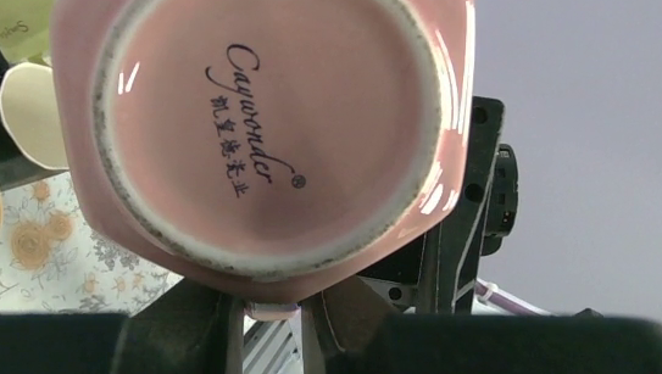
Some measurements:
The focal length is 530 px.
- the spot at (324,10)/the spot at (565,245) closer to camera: the spot at (324,10)
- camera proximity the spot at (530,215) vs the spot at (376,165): the spot at (376,165)
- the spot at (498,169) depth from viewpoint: 30 cm
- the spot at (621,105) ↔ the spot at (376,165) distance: 75 cm
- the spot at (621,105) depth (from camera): 72 cm
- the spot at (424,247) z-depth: 21 cm
